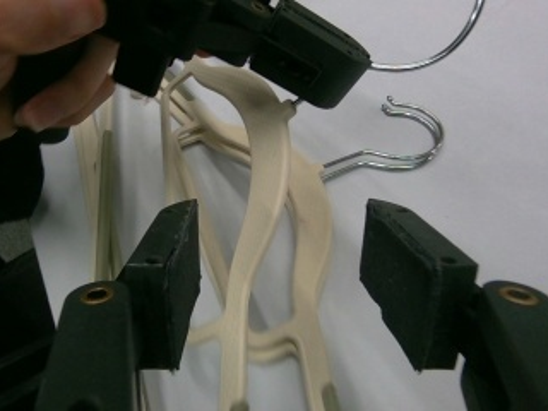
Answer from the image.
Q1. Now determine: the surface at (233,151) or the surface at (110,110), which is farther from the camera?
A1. the surface at (110,110)

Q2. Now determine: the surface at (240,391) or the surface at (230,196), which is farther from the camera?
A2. the surface at (230,196)

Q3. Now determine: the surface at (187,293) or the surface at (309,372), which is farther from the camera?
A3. the surface at (309,372)

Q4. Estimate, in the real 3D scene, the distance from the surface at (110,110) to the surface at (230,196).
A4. about 13.7 cm

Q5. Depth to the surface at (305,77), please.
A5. about 14.3 cm

